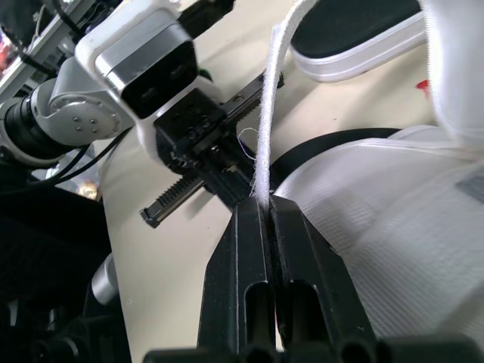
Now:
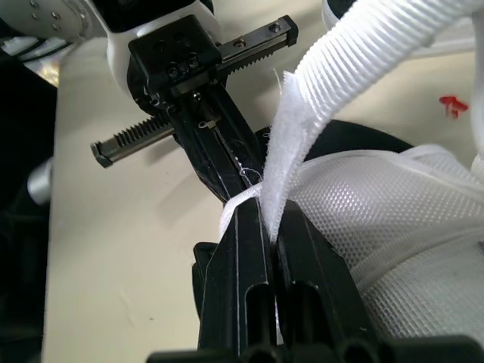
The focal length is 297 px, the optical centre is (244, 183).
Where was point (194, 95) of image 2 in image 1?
[212, 148]
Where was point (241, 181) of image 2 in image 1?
hidden
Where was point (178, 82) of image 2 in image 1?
[197, 142]
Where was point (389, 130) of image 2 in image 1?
[383, 125]
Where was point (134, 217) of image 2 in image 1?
[191, 274]
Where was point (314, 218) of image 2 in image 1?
[336, 203]
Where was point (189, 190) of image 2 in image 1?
hidden
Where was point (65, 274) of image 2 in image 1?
[143, 345]
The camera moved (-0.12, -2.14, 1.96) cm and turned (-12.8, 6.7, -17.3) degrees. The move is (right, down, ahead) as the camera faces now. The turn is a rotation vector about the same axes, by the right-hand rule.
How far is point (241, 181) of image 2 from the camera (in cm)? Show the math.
Match in image 1: hidden, so can't triangulate
Estimated depth ~ 13.3 cm
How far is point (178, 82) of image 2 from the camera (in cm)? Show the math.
Match in image 1: (197, 142)
Lens distortion: small
Corrected for the turn = (197, 142) rotated by (12.8, -6.7, 17.3) degrees = (183, 51)
Parallax in y = 51 - 82 = -31 px
Pixels from centre = 51 - 183 = -132 px
Depth = (focal length * move down - pixels from centre * move ahead) / parallax = (297 * (-2.14) - (-132) * 1.96) / (-31) = (-635.58 - (-258.72)) / (-31) = -376.86 / (-31) = 12.2 cm
